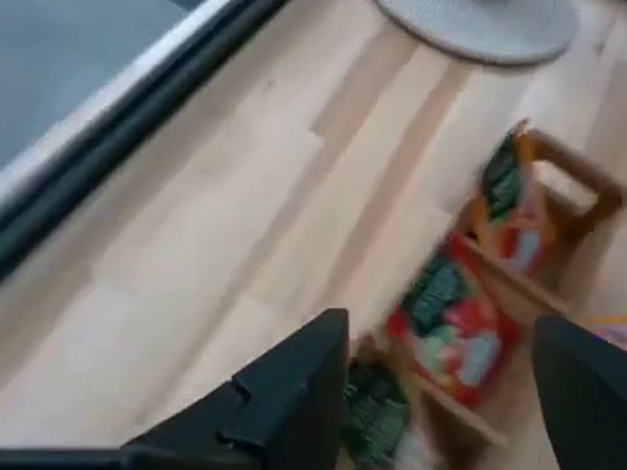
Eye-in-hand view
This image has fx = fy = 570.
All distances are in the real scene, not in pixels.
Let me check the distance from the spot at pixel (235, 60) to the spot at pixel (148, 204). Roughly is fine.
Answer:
~0.12 metres
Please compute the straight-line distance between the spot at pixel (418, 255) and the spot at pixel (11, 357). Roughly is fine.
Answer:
Approximately 0.21 metres.
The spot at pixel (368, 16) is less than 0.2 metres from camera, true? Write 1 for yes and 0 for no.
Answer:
0
